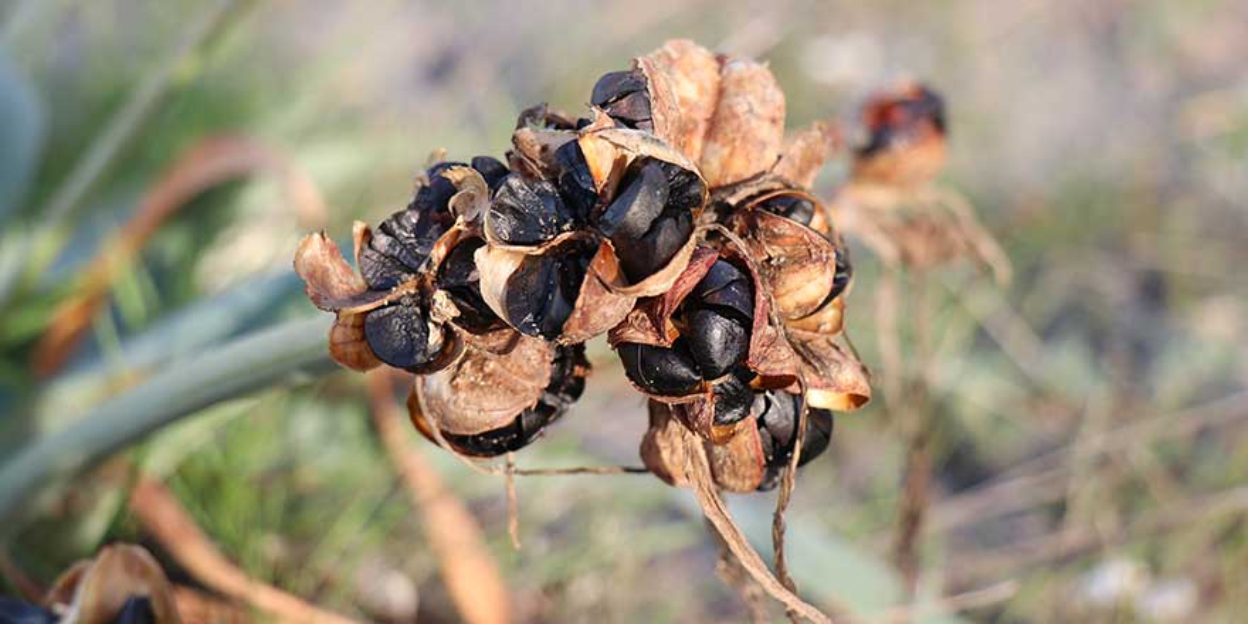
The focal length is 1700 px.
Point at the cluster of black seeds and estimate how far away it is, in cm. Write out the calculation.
Position in the image: (704, 345)
Edge pixels: (675, 396), (745, 271)
Apparent size = √((745 - 675)² + (396 - 271)²) = 143 px
Real size ≈ 2.1 cm
Depth = focal length × real size / apparent size = 1700 × 2.1 / 143 = 25.0 cm
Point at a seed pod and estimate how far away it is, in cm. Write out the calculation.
Position in the image: (705, 336)
Edge pixels: (621, 358), (770, 321)
Apparent size = √((770 - 621)² + (358 - 321)²) = 154 px
Real size ≈ 2.3 cm
Depth = focal length × real size / apparent size = 1700 × 2.3 / 154 = 25.4 cm
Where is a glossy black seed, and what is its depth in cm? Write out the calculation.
Position in the image: (467, 288)
Edge pixels: (455, 246), (478, 332)
Apparent size = √((478 - 455)² + (332 - 246)²) = 89 px
Real size ≈ 1.4 cm
Depth = focal length × real size / apparent size = 1700 × 1.4 / 89 = 26.7 cm
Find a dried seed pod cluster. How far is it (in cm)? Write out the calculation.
Position in the image: (619, 267)
Edge pixels: (312, 297), (848, 258)
Apparent size = √((848 - 312)² + (297 - 258)²) = 537 px
Real size ≈ 8.3 cm
Depth = focal length × real size / apparent size = 1700 × 8.3 / 537 = 26.3 cm
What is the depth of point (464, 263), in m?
0.258
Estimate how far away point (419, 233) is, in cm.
26.4
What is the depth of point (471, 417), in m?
0.270
